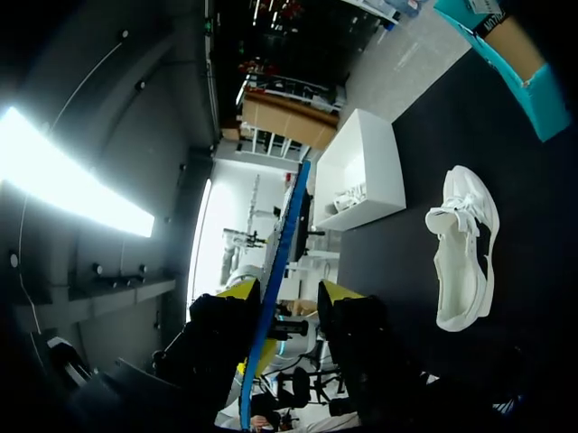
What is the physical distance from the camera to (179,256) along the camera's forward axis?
428.9 cm

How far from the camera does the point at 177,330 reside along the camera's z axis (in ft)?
12.617

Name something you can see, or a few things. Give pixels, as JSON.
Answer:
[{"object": "shoe", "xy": [462, 248]}, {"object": "insole", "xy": [284, 226]}]

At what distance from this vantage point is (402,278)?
0.411 meters

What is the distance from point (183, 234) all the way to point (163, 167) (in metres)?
1.855

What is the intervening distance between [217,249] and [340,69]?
17.016ft

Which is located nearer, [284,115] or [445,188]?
[445,188]

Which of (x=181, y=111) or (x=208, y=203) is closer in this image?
(x=181, y=111)

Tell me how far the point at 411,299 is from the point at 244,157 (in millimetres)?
5388

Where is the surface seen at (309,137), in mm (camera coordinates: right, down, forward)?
(369, -1480, 3550)

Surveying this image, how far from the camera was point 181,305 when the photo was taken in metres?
4.060

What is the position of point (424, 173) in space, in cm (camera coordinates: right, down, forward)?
(33.6, -9.8, 38.6)

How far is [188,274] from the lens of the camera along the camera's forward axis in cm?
427.4

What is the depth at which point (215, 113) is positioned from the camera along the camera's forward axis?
4000 mm

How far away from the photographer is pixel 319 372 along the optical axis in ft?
4.604

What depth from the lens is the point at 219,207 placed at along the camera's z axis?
482.9 centimetres

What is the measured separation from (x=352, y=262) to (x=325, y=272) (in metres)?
2.211
